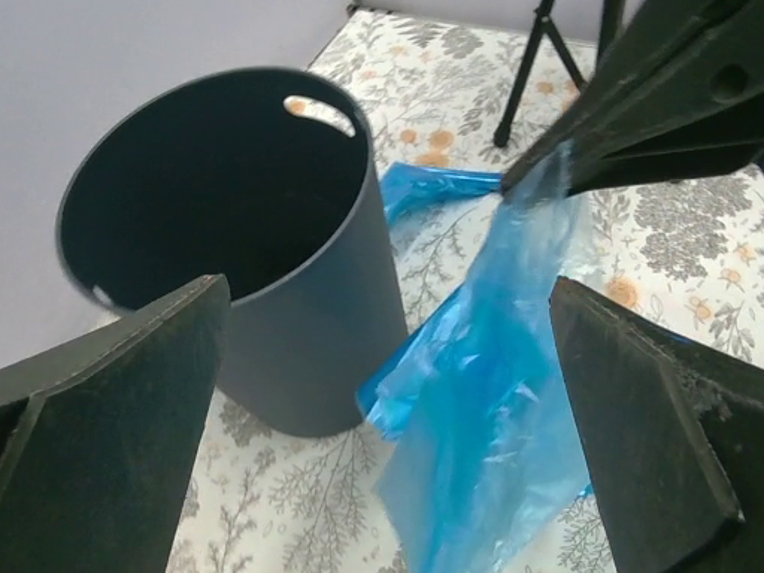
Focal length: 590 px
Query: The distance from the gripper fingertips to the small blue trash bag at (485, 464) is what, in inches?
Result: 3.4 inches
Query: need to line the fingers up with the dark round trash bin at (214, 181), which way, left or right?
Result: left
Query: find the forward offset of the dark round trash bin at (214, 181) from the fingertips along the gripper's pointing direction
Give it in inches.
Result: 9.0 inches
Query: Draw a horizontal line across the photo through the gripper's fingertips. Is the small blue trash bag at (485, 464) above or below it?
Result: below
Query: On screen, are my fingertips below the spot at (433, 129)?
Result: yes
